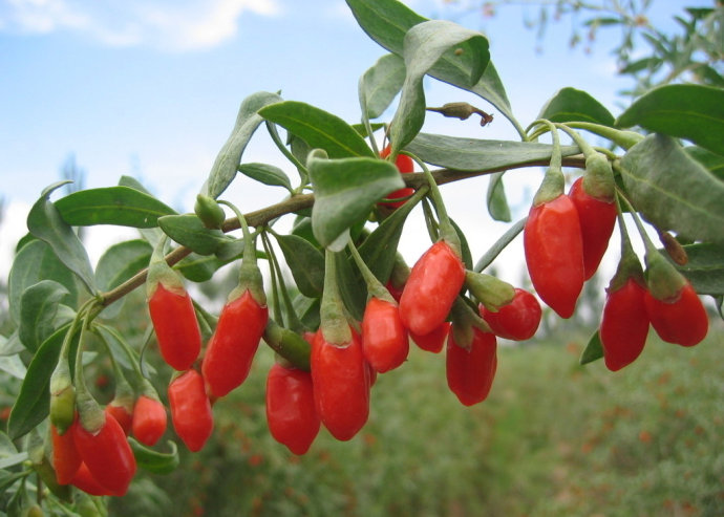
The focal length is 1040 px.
Actual length of the elongated red fruit at (555, 254), please. (in millimeters) Roughly is fine.
Answer: About 19 mm
need width of the elongated red fruit at (555, 254)
(in millimeters) Roughly is fine.
Answer: About 9 mm
Measure the green leaf at (481, 152) for me, longest side. (in millimeters) Roughly is fine.
Answer: About 32 mm
